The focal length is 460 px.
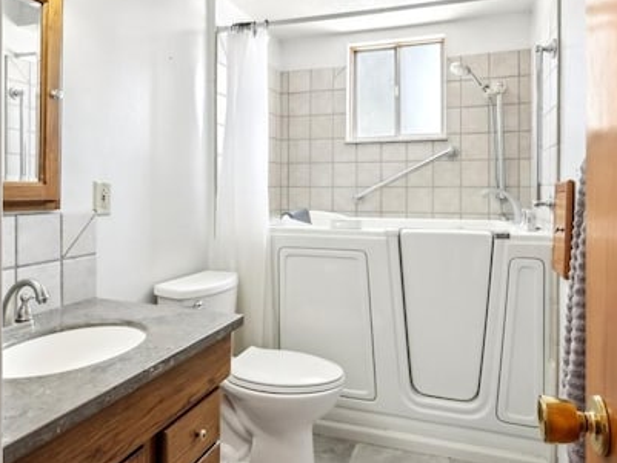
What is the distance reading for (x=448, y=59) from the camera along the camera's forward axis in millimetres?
3117

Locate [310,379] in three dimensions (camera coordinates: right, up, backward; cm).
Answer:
(0, -54, -177)

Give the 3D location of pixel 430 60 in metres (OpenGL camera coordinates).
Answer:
(0.87, 1.22, -3.22)

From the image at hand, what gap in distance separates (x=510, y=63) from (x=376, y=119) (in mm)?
950

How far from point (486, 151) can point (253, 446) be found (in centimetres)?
229

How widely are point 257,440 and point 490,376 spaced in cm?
101

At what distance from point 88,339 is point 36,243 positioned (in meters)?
0.34

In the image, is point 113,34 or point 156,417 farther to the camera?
point 113,34

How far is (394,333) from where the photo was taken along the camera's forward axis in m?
2.14

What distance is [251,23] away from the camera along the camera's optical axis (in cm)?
218

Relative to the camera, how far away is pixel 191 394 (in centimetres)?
116

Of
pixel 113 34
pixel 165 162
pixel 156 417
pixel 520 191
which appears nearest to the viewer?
pixel 156 417

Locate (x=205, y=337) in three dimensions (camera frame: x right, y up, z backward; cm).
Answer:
(-26, -26, -117)

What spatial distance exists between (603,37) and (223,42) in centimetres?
206

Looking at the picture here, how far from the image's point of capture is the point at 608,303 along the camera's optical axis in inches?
22.1

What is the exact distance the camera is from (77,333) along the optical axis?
4.25 feet

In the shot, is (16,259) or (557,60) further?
(557,60)

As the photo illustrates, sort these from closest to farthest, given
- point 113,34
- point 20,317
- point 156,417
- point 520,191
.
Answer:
point 156,417 → point 20,317 → point 113,34 → point 520,191

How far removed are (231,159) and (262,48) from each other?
1.86 ft

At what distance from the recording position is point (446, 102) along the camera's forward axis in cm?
313

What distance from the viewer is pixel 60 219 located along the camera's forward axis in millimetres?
1451

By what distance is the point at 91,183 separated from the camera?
5.15ft

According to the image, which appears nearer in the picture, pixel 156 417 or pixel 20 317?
pixel 156 417
